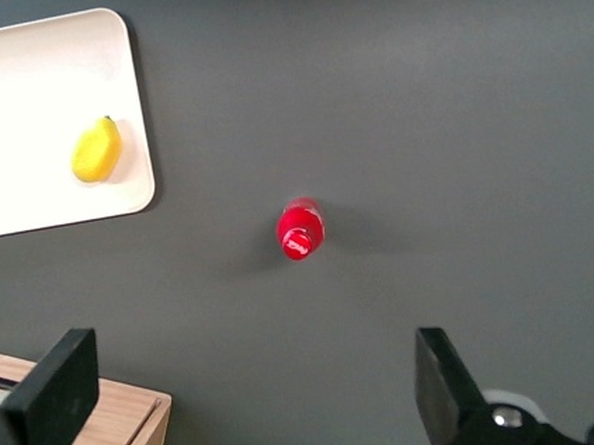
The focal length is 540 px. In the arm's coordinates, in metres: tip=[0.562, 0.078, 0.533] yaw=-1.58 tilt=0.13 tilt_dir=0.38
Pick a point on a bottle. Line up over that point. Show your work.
Bottle: at (301, 225)
Where the gripper would land: (300, 188)
Offset right in the image ≈ 0.004 m
Offset up in the image ≈ -0.027 m
Image right, in the arm's axes = (cos(yaw), sin(yaw)) = (cos(-1.58), sin(-1.58)) = (-0.009, -1.000)
Image up, in the arm's axes = (-sin(yaw), cos(yaw)) = (1.000, -0.009)
Move = offset right × image right + offset up × image up = 0.004 × (-0.009, -1.000) + (-0.027) × (1.000, -0.009) = (-0.027, -0.004) m
New position = tip + move = (0.562, 0.078) + (-0.027, -0.004) = (0.535, 0.074) m
Length of the move = √((-0.027)² + (-0.004)²) = 0.027 m
Lined up before the move (within 0.02 m)? 0.027 ≥ 0.02, so no
